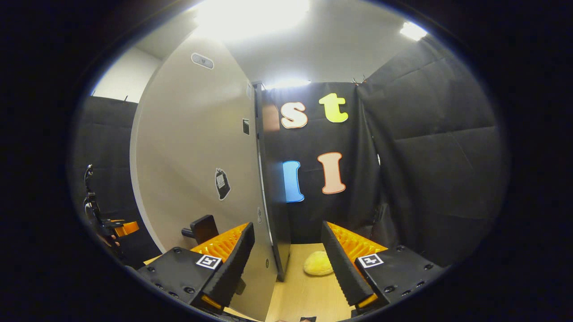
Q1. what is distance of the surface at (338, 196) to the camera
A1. 894 mm

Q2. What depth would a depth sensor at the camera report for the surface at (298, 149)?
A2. 935 mm

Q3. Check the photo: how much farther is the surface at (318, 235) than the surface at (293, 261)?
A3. 243 mm

